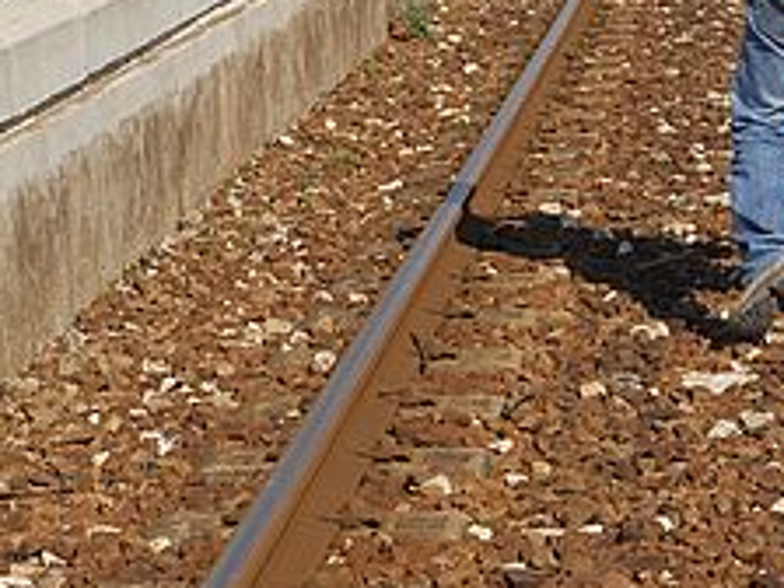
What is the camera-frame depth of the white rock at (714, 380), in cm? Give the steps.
Edges: (681, 383), (756, 378)
Actual size across the line of sight: about 20.2 cm
Size in pixels = sqrt((756 - 681)^2 + (383 - 378)^2) = 75 px
Focal length: about 2850 px
Depth = focal length * actual size / size in pixels = 2850 * 20.2 / 75 = 767.6 cm
